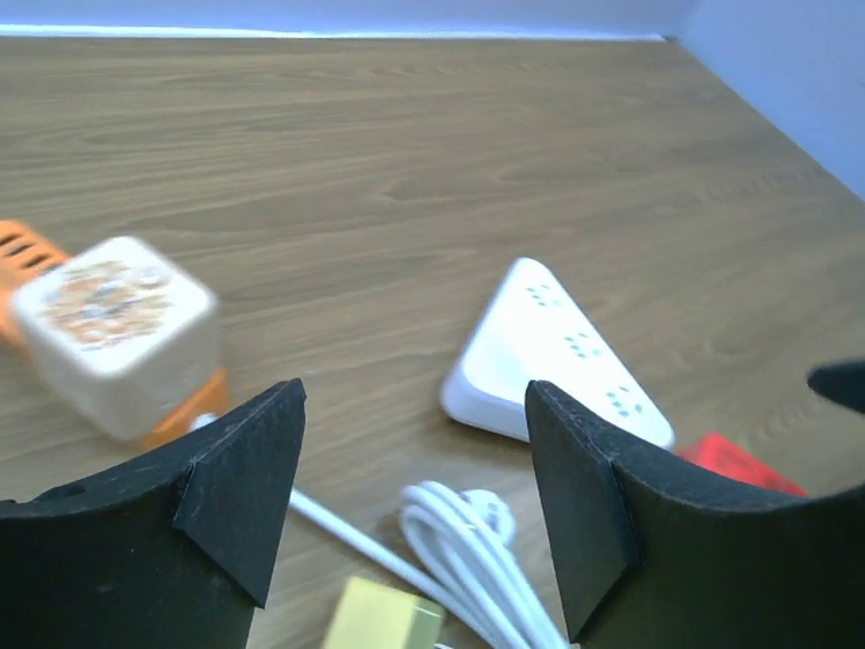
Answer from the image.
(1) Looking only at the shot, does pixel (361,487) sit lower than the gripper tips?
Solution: Yes.
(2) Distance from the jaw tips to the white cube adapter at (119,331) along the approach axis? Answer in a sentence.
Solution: I'd say 44 mm.
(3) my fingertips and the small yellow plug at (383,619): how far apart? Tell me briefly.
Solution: Around 127 mm to the small yellow plug at (383,619).
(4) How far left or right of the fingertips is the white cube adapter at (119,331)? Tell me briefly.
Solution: 114 mm left or so.
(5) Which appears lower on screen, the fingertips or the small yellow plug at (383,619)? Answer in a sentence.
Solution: In the image, the small yellow plug at (383,619) appears lower than the fingertips.
